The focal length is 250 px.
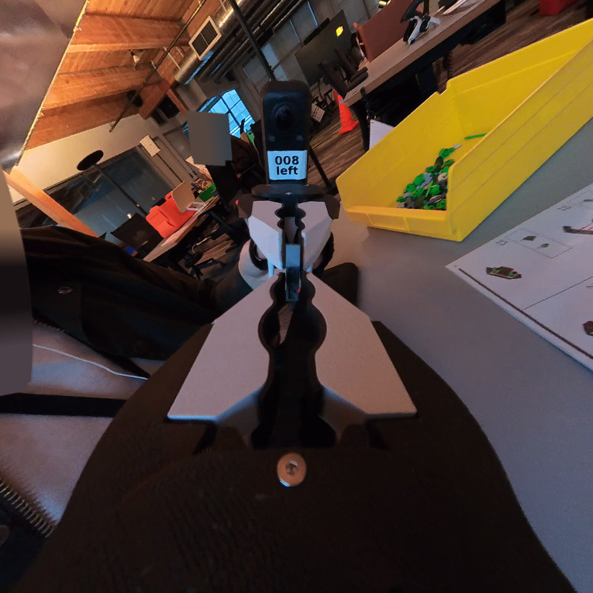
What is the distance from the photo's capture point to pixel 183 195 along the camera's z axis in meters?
2.735

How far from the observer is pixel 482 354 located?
0.695ft

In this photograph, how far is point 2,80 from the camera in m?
2.635

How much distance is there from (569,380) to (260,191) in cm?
28.0

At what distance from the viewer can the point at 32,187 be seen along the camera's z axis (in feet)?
11.389

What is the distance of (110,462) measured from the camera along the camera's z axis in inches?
2.17

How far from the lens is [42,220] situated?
12.973 ft

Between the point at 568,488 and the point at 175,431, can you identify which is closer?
the point at 175,431

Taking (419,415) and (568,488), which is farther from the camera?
(568,488)

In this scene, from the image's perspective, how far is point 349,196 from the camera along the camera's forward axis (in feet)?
1.432

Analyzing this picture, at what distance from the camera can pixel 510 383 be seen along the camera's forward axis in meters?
0.188

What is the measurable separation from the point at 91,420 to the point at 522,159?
1.733 feet

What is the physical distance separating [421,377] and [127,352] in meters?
0.298

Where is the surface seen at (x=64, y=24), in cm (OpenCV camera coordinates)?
(-236.9, -277.6, 253.6)

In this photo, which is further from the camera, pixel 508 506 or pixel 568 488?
pixel 568 488

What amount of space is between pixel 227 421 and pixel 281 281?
0.072 meters

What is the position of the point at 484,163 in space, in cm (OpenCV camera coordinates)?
(20.0, -14.2, 26.5)

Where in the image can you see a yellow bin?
(481,135)
